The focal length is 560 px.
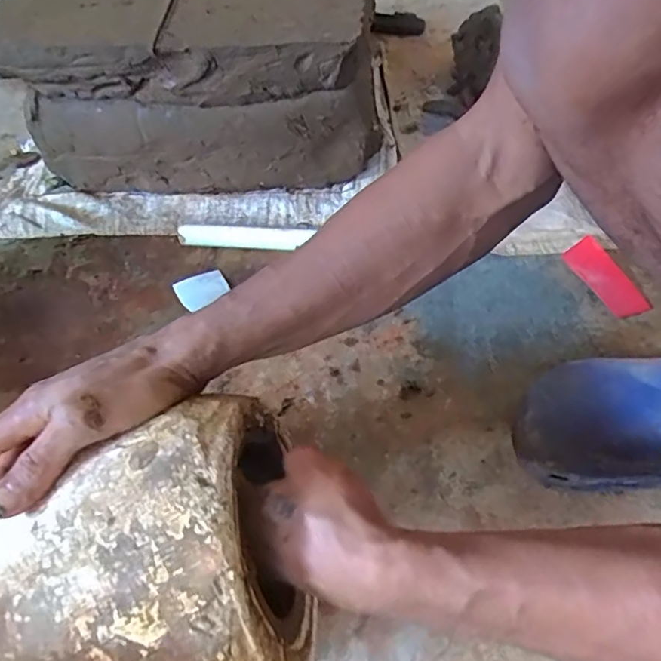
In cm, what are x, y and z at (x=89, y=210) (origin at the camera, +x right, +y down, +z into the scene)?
(-30.2, -15.1, 69.9)

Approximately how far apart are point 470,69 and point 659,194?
0.662 m

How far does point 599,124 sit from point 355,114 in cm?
45.8

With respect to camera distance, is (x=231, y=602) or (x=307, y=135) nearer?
(x=231, y=602)

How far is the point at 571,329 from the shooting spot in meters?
0.560

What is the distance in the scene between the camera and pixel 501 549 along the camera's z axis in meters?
0.267

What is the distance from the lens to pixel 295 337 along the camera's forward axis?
365mm

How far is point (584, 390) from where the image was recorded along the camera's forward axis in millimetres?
451

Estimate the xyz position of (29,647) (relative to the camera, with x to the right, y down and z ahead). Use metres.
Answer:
(-0.152, 0.159, 0.293)

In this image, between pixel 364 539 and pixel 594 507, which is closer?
pixel 364 539

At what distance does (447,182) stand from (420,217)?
29 millimetres

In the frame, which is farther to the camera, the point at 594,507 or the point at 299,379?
the point at 299,379

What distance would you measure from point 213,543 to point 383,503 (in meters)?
0.217

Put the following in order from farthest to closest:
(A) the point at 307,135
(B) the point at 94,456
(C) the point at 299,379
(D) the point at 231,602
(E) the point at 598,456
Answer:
(A) the point at 307,135
(C) the point at 299,379
(E) the point at 598,456
(B) the point at 94,456
(D) the point at 231,602

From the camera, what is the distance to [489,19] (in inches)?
31.06

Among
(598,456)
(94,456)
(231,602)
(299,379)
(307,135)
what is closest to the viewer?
(231,602)

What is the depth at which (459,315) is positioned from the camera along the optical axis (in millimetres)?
582

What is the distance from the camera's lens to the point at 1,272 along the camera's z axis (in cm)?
65.3

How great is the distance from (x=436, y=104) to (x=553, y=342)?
440 millimetres

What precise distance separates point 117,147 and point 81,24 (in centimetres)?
13.6

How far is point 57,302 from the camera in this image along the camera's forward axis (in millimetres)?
621

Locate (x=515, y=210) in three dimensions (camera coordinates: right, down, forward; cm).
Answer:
(12.4, -8.1, 37.0)

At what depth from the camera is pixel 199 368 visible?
34.5 centimetres
